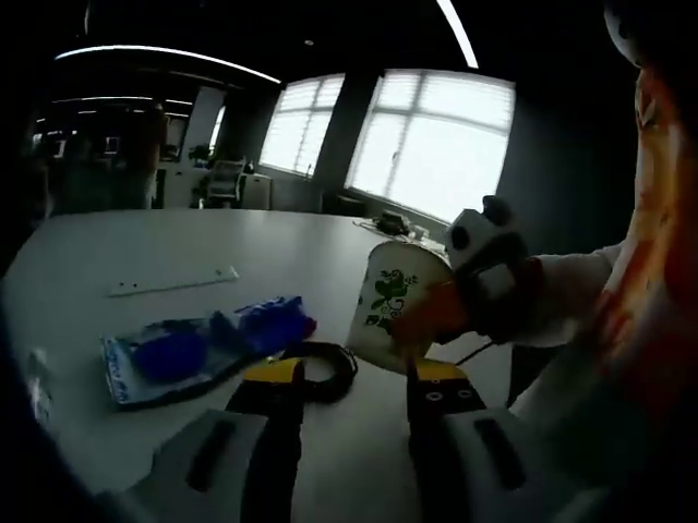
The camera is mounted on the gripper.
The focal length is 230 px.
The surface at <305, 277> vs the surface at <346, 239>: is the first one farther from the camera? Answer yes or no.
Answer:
no
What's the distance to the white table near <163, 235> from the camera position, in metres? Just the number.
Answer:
0.48
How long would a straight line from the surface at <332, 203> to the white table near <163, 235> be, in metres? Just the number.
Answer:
2.07
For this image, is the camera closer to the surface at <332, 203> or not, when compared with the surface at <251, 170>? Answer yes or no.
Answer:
yes
